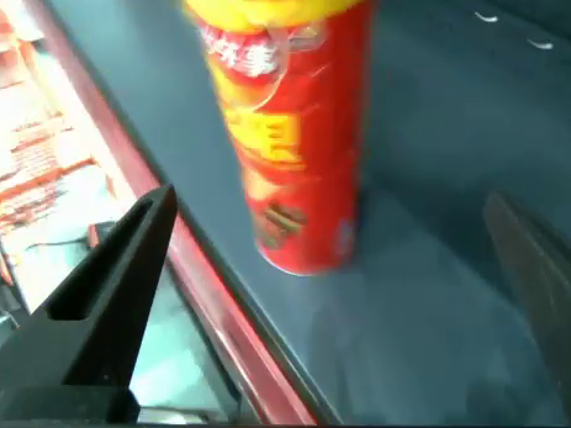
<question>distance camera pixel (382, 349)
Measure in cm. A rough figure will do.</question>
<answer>23cm</answer>
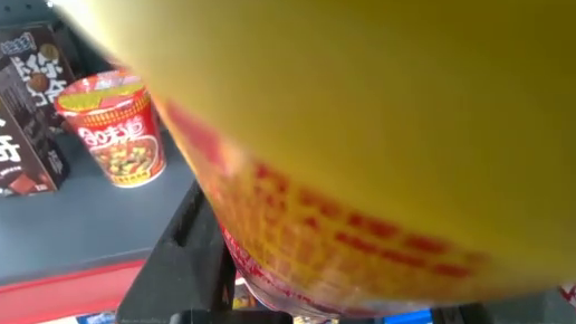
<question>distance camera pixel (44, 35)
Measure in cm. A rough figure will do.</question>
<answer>42cm</answer>
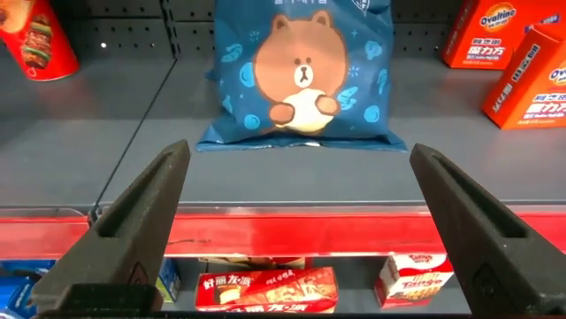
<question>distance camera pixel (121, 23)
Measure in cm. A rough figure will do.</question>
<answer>42cm</answer>
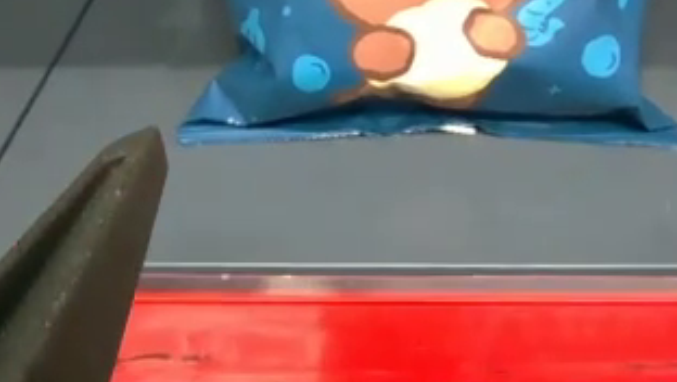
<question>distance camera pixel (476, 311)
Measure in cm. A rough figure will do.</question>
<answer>25cm</answer>
